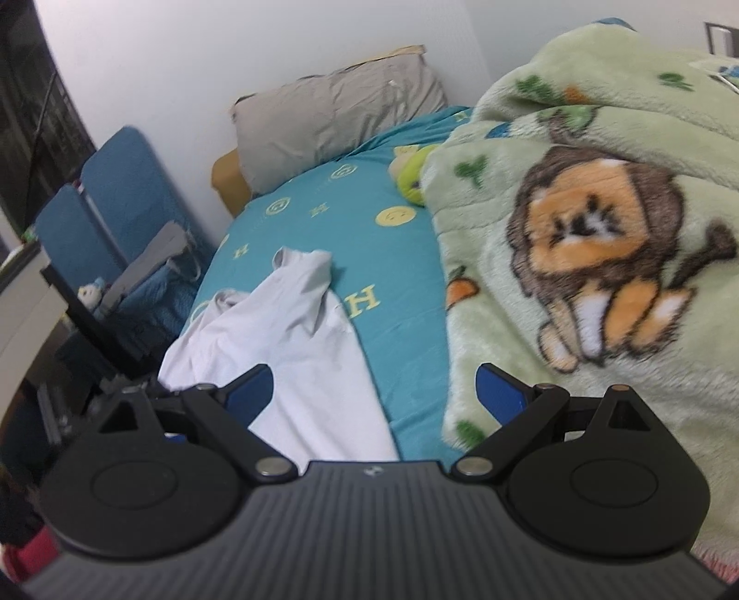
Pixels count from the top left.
[request] Tell me the distance from the camera to point column 101, row 255. No need to be exact. Tell me briefly.
[reply] The depth is 1.15 metres.
[request] Tell me how far into the scene the green blanket seen at column 577, row 231 sits, measured from the camera. No need to be exact. Tell me briefly.
[reply] I'd say 0.21 metres.
[request] Let me know the depth of point column 383, row 426. No need to be exact. Tell me briefly.
[reply] The depth is 0.28 metres.
[request] Can you measure the green blanket seen at column 577, row 231 to the grey pillow seen at column 333, row 111? No need to be exact. Tell me briefly.
[reply] 0.89 metres or so.
[request] The grey pillow seen at column 333, row 111 — depth? No need to be exact. Tell me briefly.
[reply] About 0.92 metres.
[request] Work out how far point column 266, row 69 is from the camera's viewpoint. No need to be exact. Tell me briefly.
[reply] Depth: 0.98 metres.
